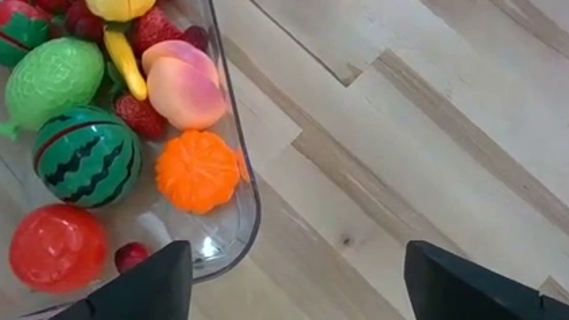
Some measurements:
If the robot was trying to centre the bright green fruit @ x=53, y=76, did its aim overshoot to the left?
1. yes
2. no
2.
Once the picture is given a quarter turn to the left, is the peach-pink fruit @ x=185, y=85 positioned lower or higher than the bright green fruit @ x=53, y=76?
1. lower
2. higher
2.
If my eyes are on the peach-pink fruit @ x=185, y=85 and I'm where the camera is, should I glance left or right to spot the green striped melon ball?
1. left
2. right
1.
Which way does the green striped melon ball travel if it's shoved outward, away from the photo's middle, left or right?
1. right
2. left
2.
